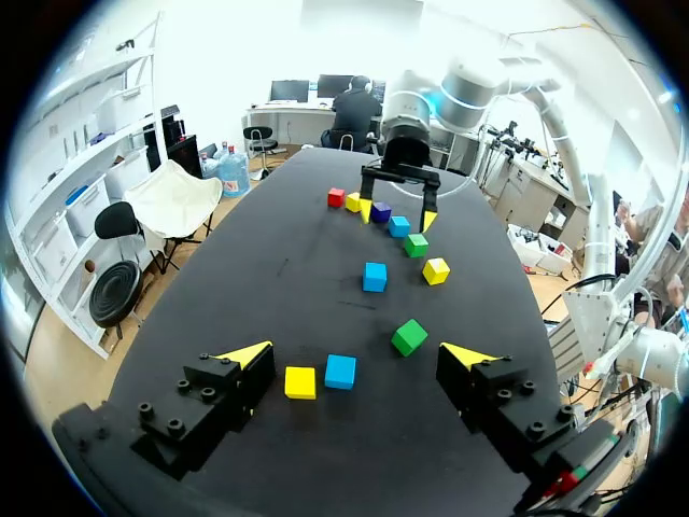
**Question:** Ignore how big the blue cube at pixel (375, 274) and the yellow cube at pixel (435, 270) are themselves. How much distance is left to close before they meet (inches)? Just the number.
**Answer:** 2.9

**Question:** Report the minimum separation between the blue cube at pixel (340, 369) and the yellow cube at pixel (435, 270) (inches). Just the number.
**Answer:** 7.3

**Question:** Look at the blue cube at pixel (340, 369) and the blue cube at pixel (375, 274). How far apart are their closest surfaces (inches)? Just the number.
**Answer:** 4.6

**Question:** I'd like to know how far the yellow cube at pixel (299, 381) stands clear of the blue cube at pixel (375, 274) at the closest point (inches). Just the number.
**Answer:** 5.7

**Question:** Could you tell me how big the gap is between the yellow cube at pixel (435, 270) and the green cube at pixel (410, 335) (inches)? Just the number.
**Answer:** 3.9

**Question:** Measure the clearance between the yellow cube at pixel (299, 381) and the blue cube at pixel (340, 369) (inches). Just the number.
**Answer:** 0.4

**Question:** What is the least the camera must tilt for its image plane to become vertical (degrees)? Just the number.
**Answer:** 44

